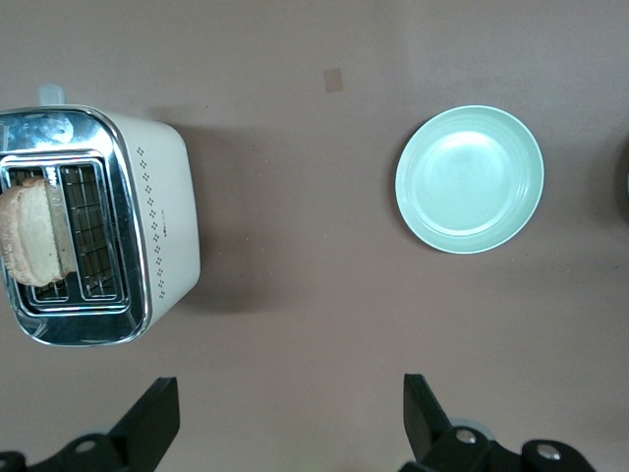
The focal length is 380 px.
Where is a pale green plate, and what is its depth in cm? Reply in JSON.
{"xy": [470, 167], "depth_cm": 52.3}
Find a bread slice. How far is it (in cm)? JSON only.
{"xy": [37, 258], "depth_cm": 35.4}
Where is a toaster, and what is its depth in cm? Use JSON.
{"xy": [119, 167], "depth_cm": 36.4}
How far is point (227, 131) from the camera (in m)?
0.528
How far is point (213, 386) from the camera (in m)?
0.614
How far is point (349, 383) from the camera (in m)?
0.606
